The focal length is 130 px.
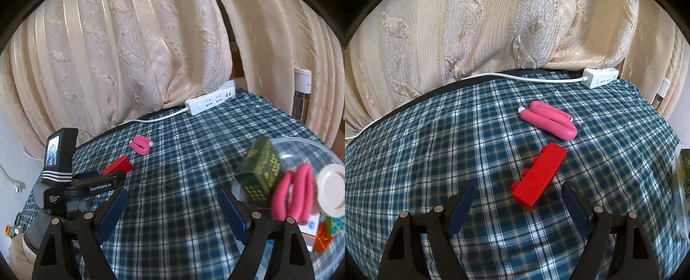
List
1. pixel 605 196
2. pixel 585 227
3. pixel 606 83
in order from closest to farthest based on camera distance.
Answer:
1. pixel 585 227
2. pixel 605 196
3. pixel 606 83

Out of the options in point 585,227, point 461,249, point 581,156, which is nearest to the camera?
point 585,227

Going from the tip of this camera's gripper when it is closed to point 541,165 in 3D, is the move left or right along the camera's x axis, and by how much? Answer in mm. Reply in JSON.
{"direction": "right", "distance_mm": 20}

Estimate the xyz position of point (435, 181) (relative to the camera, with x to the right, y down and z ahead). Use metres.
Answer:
(-0.100, 0.042, 0.134)

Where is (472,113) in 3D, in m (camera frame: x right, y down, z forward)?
(-0.074, -0.054, 0.205)

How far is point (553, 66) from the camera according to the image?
27.8 cm

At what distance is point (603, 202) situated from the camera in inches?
4.50

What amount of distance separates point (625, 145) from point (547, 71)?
253mm

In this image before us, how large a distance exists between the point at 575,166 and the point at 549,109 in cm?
8.4

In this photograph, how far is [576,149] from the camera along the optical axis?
159 millimetres

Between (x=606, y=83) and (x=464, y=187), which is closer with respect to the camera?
(x=464, y=187)

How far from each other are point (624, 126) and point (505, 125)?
21.0cm

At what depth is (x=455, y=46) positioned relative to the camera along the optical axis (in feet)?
0.664

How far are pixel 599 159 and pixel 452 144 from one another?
0.197 meters

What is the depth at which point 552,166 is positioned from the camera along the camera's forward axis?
11.1cm

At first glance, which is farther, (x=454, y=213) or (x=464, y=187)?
(x=464, y=187)

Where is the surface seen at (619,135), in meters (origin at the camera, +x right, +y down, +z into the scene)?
(0.166, -0.017, 0.170)

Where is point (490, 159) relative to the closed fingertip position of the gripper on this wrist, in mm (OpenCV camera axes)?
(-32, -20, 23)

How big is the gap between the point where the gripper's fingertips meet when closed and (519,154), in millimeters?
35

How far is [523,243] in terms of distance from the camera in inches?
3.81

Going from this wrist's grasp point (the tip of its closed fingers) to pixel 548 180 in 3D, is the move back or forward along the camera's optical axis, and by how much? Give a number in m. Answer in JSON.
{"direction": "back", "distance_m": 0.027}

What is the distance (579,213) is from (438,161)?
166mm

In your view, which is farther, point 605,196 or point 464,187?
point 605,196

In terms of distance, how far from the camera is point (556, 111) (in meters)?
0.178

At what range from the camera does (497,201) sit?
0.123 m

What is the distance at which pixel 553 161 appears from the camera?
0.374 feet
